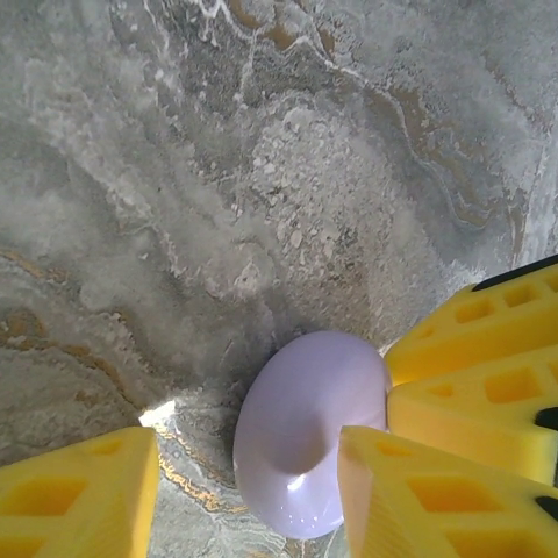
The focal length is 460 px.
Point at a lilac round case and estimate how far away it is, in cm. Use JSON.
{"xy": [323, 384], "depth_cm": 10.3}
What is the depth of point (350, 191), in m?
0.13
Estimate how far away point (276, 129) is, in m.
0.10
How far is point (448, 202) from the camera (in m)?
0.16
